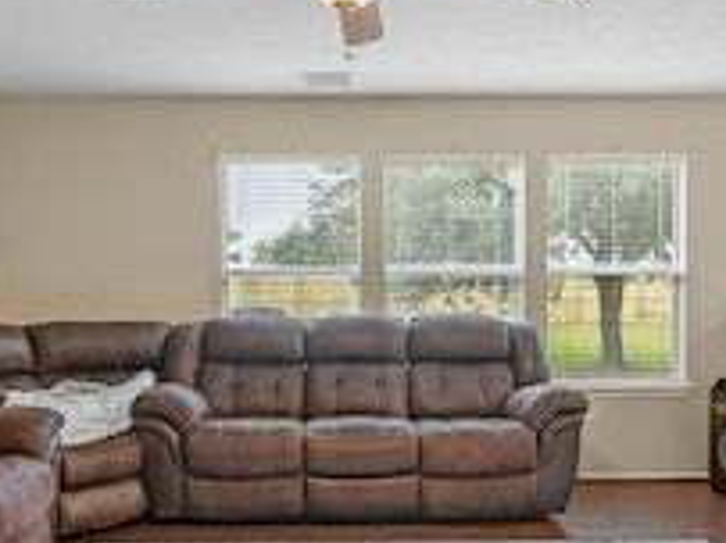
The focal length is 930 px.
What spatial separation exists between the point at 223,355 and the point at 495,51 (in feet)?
7.64

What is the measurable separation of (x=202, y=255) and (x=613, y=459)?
2949mm

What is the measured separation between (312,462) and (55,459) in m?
1.28

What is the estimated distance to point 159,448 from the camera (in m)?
4.78

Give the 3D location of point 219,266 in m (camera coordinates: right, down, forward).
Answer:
(-0.93, -0.02, 6.05)

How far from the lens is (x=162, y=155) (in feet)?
19.8

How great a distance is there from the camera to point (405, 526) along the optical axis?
4.72 m

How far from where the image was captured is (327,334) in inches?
220

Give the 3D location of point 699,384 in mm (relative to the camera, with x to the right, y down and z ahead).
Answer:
(2166, 740, 5990)

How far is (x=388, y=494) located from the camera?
15.6 ft

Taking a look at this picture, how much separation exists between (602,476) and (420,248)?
1872 millimetres

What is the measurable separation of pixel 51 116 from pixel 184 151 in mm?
881

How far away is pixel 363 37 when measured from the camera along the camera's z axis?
3327 mm

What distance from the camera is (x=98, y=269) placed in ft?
19.9

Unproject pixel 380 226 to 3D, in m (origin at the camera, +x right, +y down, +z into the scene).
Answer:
(0.12, -0.27, 6.06)

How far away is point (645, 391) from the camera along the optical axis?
596cm

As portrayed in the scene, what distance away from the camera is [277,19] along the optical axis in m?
4.27
